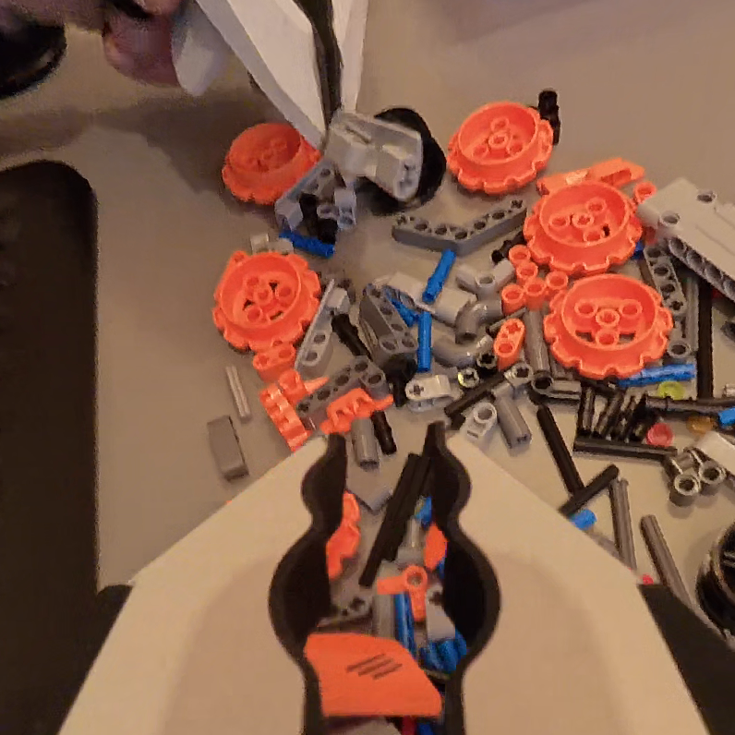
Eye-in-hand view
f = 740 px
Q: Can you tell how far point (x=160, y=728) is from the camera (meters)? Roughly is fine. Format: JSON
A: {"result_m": 0.07}
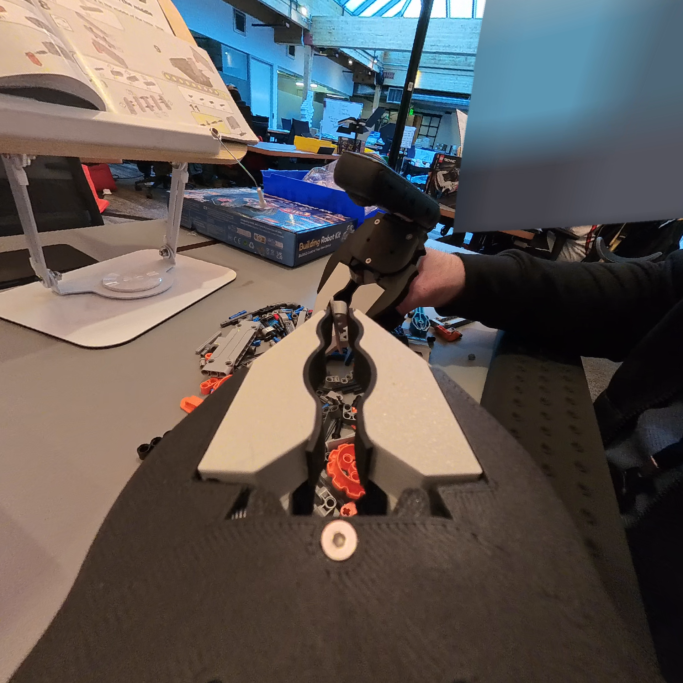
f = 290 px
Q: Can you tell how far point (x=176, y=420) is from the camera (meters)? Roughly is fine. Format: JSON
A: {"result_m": 0.22}
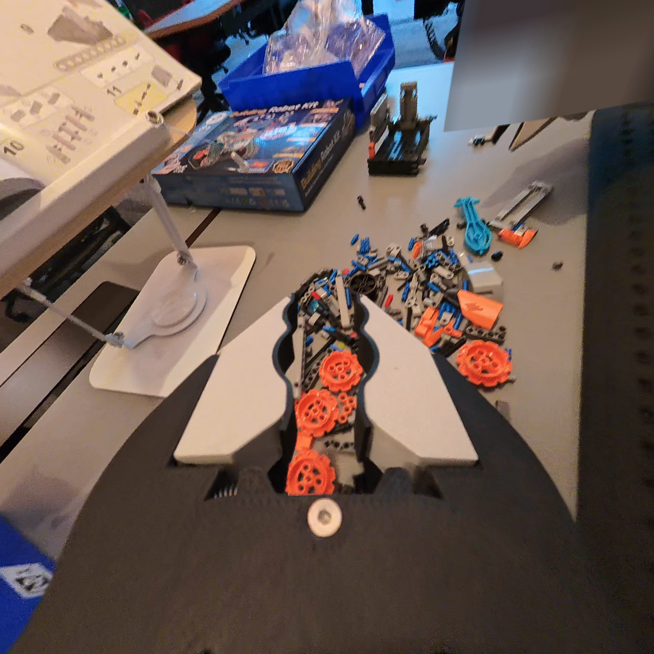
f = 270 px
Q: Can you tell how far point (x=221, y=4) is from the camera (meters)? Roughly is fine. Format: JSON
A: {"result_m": 1.64}
